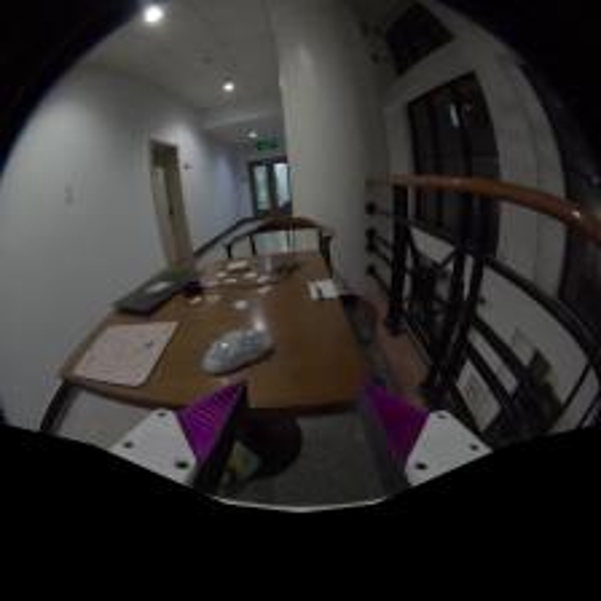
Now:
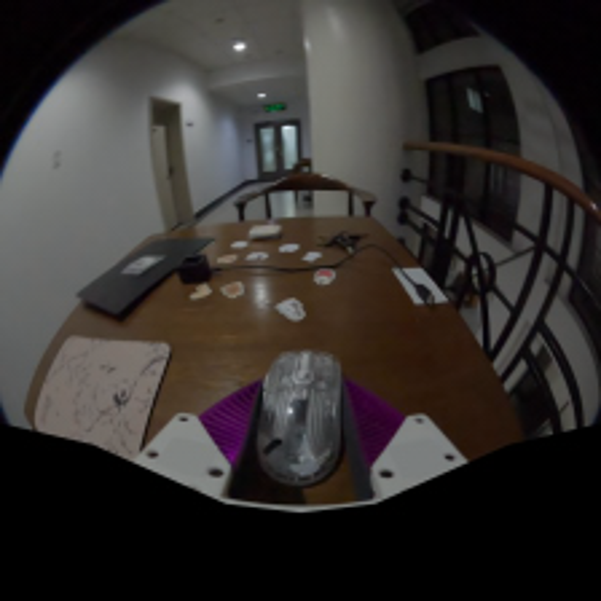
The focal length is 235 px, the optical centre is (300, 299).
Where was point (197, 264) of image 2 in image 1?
[193, 285]
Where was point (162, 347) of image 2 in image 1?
[173, 323]
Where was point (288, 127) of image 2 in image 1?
[280, 165]
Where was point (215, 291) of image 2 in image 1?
[204, 299]
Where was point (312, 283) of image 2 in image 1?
[256, 292]
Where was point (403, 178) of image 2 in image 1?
[368, 211]
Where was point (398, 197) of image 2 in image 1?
[365, 228]
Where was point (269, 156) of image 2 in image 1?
[263, 194]
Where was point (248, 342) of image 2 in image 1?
[216, 318]
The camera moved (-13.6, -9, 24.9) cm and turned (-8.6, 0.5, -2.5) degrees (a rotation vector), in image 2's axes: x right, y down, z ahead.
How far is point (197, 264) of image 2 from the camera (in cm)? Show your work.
Same point in image 1: (193, 285)
Lens distortion: too large to triangulate
Depth by eye: about 36.3 cm
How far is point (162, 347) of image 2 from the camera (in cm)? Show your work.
Same point in image 1: (173, 323)
Lens distortion: too large to triangulate
Depth by eye: about 24.7 cm
